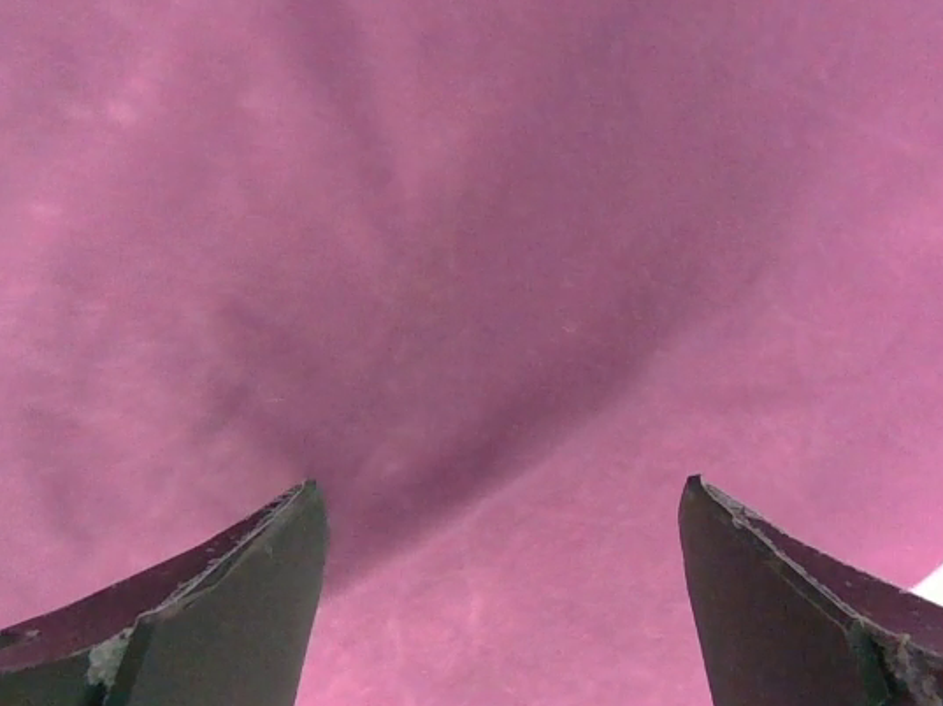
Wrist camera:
Determine if the end effector, advanced 0.63 in along its pointing direction, would still be short of the cloth at 494,257. Return JSON.
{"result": true}

is it lined up with the cloth at 494,257 within 0.7 in or not
Return JSON.
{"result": false}

